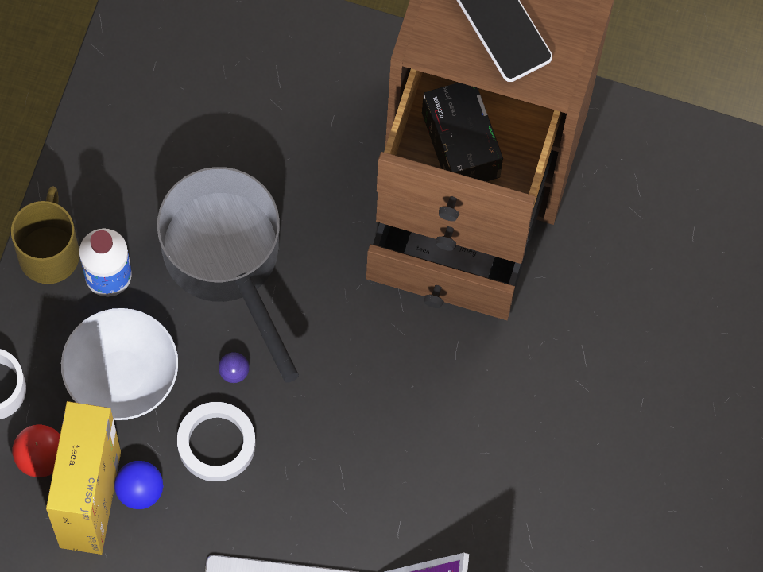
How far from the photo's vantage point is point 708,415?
13.804ft

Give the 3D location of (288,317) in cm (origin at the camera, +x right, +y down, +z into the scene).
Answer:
(-13.1, 4.4, 423.9)

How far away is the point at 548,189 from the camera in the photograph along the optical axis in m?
4.291

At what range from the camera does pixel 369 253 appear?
4133 mm

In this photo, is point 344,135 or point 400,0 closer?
point 344,135

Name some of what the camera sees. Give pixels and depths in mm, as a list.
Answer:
- ball [138, 485]: 4091 mm

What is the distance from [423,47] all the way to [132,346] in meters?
0.646

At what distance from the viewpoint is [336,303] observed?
4.248 metres

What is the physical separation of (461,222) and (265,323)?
1.036ft

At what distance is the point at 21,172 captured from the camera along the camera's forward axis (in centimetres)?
517.7

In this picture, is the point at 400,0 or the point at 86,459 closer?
the point at 86,459

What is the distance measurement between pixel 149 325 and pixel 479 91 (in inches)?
22.74

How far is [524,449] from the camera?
13.736 feet

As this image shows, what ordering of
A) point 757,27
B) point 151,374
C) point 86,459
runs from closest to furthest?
point 86,459 → point 151,374 → point 757,27

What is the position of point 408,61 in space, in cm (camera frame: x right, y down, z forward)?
(3.5, -29.0, 389.4)

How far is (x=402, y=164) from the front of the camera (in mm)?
3868

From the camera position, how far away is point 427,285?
4.186 metres

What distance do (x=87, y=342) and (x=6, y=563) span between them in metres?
0.328
